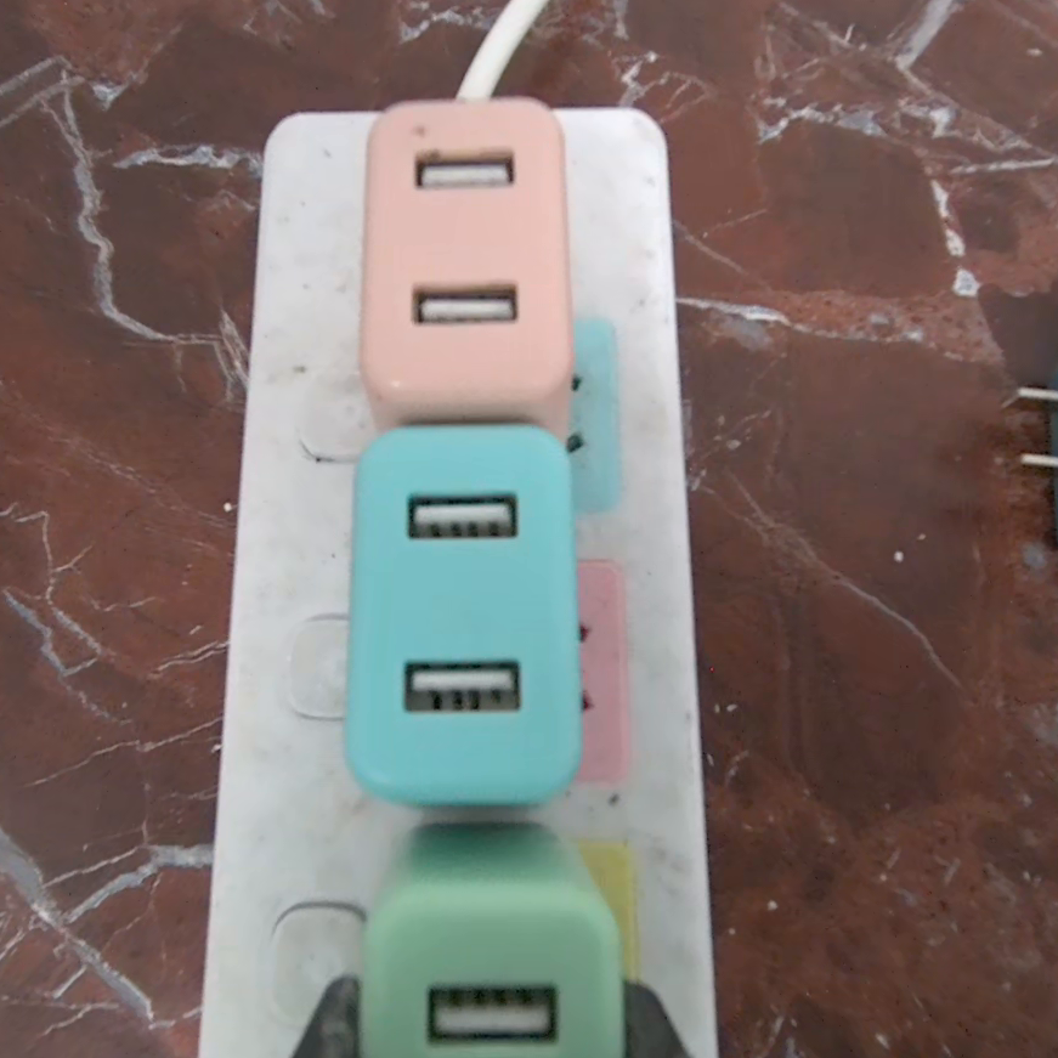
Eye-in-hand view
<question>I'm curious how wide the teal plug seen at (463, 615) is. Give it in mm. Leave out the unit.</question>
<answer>25</answer>
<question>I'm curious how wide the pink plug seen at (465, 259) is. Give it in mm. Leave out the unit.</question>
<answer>25</answer>
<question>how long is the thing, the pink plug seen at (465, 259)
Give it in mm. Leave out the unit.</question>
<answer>41</answer>
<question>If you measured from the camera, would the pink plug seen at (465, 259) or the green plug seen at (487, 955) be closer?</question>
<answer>green plug</answer>
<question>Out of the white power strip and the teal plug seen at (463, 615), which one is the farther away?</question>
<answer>white power strip</answer>
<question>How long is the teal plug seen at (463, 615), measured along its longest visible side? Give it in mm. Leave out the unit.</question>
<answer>40</answer>
